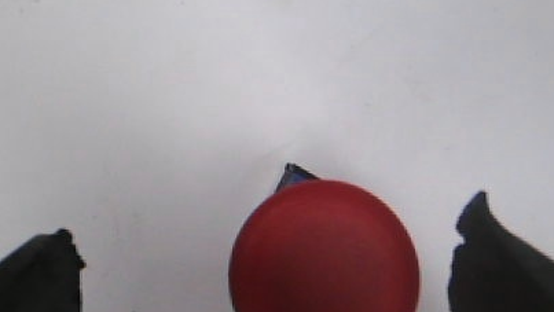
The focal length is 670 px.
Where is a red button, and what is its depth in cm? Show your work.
Position in the image: (325, 263)
Endpoints: (230, 278), (418, 278)
Apparent span = 418 - 230 = 188 px
Real span ≈ 3.8 cm
Distance = focal length × real span / apparent span = 670 × 3.8 / 188 = 13.5 cm
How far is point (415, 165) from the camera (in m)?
0.21
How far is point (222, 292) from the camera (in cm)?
20.6
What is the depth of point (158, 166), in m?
0.21
